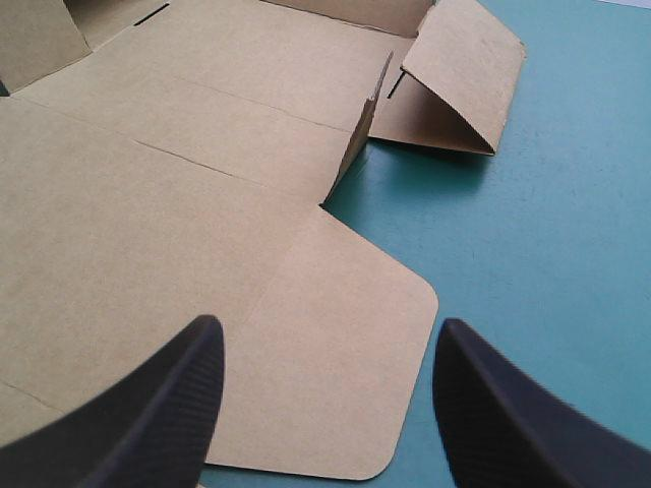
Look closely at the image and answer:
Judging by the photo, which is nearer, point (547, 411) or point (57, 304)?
point (547, 411)

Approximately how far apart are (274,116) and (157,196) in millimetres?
128

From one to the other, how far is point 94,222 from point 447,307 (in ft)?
0.78

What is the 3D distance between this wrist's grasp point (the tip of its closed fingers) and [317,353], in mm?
170

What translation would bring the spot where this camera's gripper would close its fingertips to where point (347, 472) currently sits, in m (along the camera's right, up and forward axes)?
(0.010, -0.090, 0.123)

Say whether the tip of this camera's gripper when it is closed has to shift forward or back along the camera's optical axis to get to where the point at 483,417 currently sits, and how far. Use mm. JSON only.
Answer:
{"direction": "back", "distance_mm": 32}

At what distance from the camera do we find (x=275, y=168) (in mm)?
389

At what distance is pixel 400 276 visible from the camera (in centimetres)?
32.7

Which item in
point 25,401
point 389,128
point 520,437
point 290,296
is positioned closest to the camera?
point 520,437

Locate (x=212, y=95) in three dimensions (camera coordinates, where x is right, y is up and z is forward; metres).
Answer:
(-0.100, 0.111, 0.448)

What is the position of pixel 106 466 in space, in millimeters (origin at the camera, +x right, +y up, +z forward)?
(-27, -30, 62)

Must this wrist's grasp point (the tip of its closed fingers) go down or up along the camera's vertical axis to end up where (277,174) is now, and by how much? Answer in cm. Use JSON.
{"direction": "up", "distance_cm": 6.7}

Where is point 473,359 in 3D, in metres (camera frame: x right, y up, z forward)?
(0.029, -0.027, 0.097)

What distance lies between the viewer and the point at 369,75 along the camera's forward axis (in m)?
0.49

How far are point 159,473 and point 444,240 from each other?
29.3 cm

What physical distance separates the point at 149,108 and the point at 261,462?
11.97 inches

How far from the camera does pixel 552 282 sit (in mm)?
333

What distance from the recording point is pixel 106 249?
325 millimetres

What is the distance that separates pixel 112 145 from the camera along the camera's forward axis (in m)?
0.39

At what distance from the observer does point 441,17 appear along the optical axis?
17.08 inches

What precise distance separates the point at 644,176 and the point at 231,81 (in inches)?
14.21

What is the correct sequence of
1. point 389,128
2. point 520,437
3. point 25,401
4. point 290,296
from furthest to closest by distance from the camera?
1. point 389,128
2. point 290,296
3. point 25,401
4. point 520,437

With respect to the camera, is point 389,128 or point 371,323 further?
point 389,128

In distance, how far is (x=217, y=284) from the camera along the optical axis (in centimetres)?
31.3

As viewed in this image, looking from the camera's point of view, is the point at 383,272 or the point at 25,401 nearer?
the point at 25,401

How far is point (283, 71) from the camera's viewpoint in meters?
0.48

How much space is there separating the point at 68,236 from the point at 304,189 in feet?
0.53
